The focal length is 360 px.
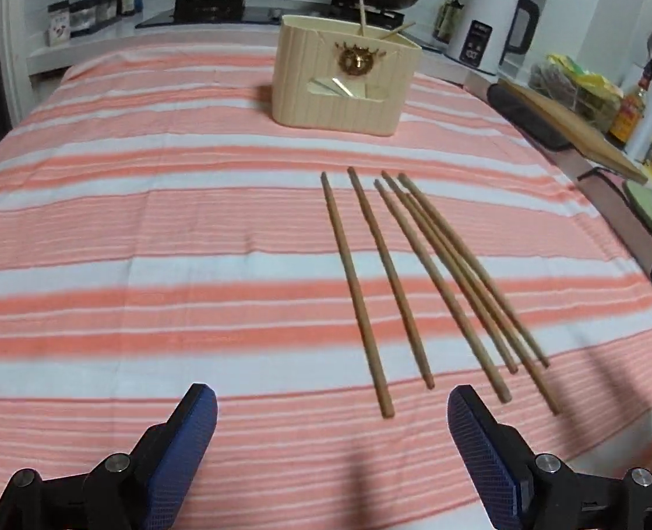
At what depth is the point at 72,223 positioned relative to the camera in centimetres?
24.2

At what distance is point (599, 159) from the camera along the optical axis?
1.441 ft

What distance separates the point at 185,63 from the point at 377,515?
2.296 feet

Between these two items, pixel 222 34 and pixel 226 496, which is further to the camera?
pixel 222 34

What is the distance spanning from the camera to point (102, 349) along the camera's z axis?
17.8 cm

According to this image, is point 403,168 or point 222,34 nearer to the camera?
point 403,168

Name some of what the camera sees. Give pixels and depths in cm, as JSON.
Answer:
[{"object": "pink-and-white striped cloth", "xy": [99, 258], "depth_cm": 22.3}, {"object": "cream utensil holder", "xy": [342, 78], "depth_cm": 37.2}]

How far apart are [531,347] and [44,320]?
34.5 centimetres

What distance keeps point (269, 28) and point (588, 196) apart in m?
0.679

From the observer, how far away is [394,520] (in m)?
0.140

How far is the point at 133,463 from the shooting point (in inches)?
2.60

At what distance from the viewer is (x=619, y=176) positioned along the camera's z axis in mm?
423

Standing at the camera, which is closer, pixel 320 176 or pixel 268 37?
pixel 320 176

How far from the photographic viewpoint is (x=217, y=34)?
0.595 metres

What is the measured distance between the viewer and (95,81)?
477 mm

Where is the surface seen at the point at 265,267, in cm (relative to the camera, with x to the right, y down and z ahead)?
(-4.1, 0.2, 24.4)

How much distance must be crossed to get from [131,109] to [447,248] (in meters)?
0.421

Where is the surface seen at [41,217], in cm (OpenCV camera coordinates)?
(-24.9, -4.8, 24.2)
